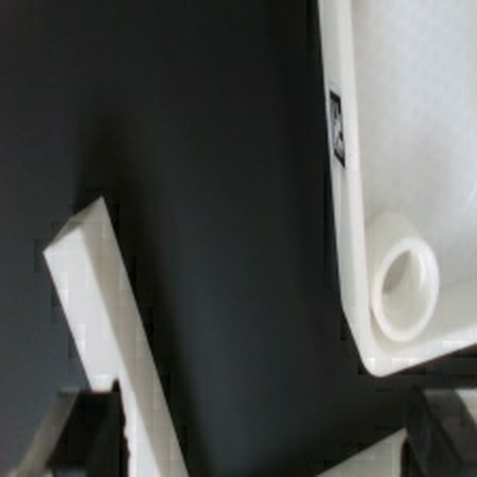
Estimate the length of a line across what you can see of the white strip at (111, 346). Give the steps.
Actual size: about 3.8 cm
Edge pixels: (81, 356), (146, 336)
Apparent size = sqrt((146 - 81)^2 + (356 - 336)^2) = 68 px
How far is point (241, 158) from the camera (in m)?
0.187
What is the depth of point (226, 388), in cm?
21.8
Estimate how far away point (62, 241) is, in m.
0.161
